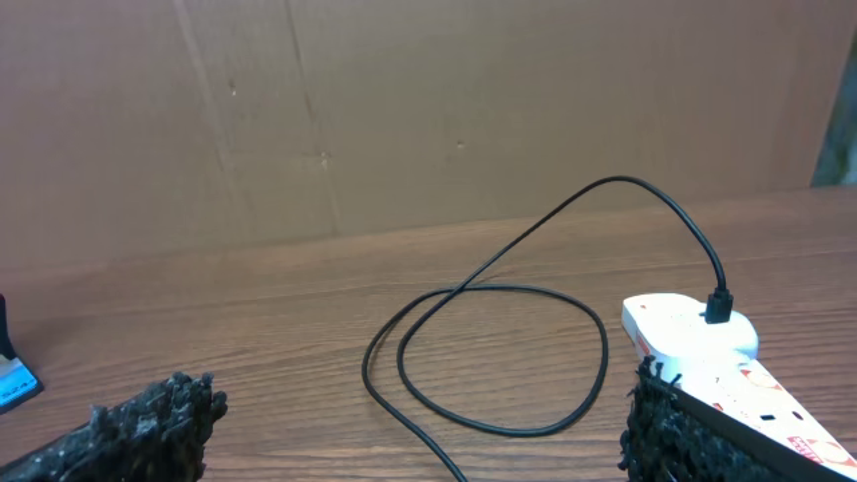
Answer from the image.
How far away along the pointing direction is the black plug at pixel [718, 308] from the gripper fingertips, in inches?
6.6 in
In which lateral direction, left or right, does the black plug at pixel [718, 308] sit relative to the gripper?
Right
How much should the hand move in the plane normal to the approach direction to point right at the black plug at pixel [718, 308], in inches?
7.5 in to the right and 3.4 in down
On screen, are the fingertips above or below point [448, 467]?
Above
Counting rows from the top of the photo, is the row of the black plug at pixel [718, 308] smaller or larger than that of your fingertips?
Smaller
